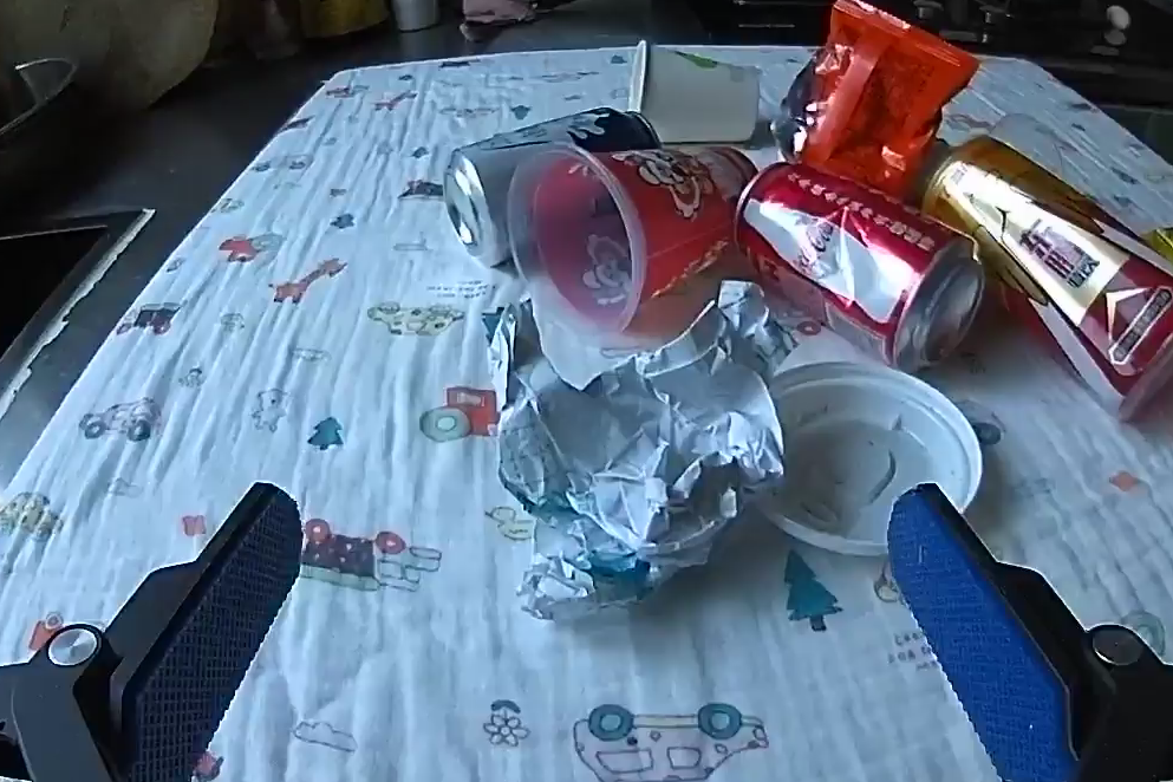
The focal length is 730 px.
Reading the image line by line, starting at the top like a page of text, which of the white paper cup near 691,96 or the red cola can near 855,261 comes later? the red cola can
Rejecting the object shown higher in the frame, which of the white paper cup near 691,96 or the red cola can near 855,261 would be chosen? the red cola can
